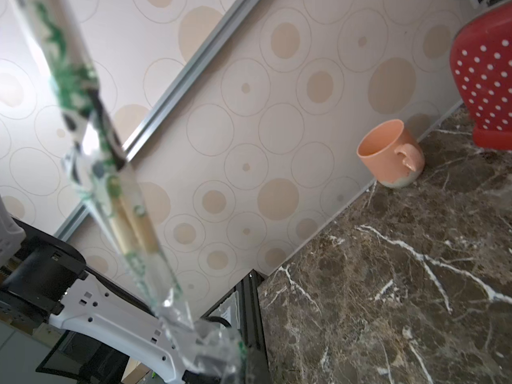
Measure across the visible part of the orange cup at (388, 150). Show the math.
Actual size ≈ 12.1 cm
Edges: (373, 128), (411, 183)
Size in the image = √((411 − 373)² + (183 − 128)²) = 67 px
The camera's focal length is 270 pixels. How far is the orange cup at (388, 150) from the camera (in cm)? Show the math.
Depth = focal length × actual size / size in the image = 270 × 12.1 / 67 = 48.8 cm
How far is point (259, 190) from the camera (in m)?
0.660
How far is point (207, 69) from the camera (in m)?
0.546
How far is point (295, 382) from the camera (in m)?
0.433
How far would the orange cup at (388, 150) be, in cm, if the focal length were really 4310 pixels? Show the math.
Depth = focal length × actual size / size in the image = 4310 × 12.1 / 67 = 778.4 cm
